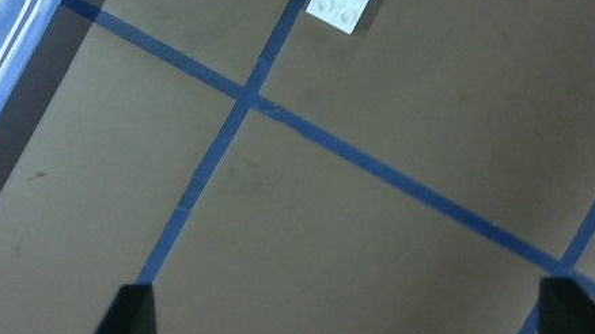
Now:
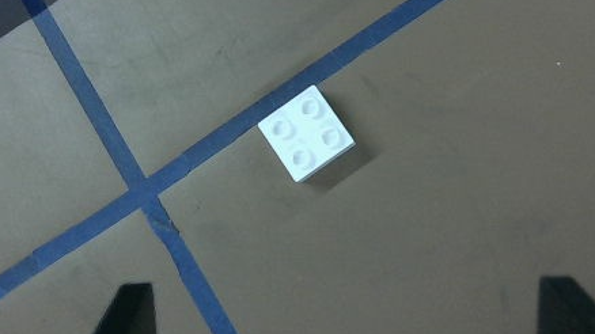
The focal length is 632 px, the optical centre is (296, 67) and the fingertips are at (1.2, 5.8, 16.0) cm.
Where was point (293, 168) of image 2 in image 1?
[345, 26]
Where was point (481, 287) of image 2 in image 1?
[489, 38]
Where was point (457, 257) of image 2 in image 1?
[467, 28]
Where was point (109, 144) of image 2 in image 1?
[204, 78]
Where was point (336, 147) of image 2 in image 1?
out of view
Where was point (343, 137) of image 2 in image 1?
out of view
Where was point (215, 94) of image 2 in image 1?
[260, 6]
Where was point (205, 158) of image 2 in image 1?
[277, 51]
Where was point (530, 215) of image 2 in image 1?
out of view
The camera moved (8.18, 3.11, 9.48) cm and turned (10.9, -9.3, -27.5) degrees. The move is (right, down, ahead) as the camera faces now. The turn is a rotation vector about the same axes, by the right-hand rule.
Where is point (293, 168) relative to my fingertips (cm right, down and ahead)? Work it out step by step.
In image 1: (345, 26)
Lens distortion: small
Corrected for the turn = (345, 26) rotated by (-10.9, 9.3, 27.5) degrees = (433, 196)
Parallax in x = 433 - 293 = 140 px
Pixels from centre = 433 - 296 = 137 px
Depth = (focal length * move right - pixels from centre * move ahead) / parallax = (632 * 8.18 - 137 * 9.48) / 140 = (5169.76 - 1298.76) / 140 = 3871 / 140 = 27.6 cm
Right of the camera = (x - centre x) * depth / focal length = (293 - 296) * 27.6 / 632 = -0.1 cm
Down from the camera = (y - centre y) * depth / focal length = (168 - 67) * 27.6 / 632 = 4.4 cm
From the fingertips = (right, down, depth) - fingertips = (-0.1, 4.4, 27.6) - (1.2, 5.8, 16.0) = (-1.3, -1.4, 11.6) cm
Is that point where the fingertips would close? no
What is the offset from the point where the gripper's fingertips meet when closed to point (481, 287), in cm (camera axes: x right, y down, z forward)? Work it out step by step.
In image 1: (489, 38)
Lens distortion: small
Corrected for the turn = (489, 38) rotated by (-10.9, 9.3, 27.5) degrees = (571, 284)
Parallax in x = 571 - 481 = 90 px
Pixels from centre = 571 - 296 = 275 px
Depth = (focal length * move right - pixels from centre * move ahead) / parallax = (632 * 8.18 - 275 * 9.48) / 90 = (5169.76 - 2607) / 90 = 2562.76 / 90 = 28.5 cm
Right of the camera = (x - centre x) * depth / focal length = (481 - 296) * 28.5 / 632 = 8.3 cm
Down from the camera = (y - centre y) * depth / focal length = (287 - 67) * 28.5 / 632 = 9.9 cm
From the fingertips = (right, down, depth) - fingertips = (8.3, 9.9, 28.5) - (1.2, 5.8, 16.0) = (7.1, 4.1, 12.5) cm
Is that point where the fingertips would close? no
